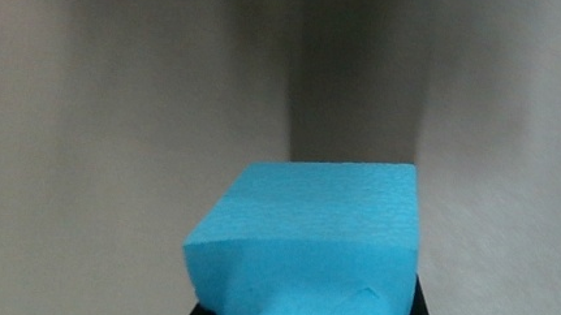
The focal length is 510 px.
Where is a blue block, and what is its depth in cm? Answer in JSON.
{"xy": [301, 259], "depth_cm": 11.9}
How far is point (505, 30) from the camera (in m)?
0.220
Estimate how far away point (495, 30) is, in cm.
22.1
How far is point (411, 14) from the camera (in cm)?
22.7
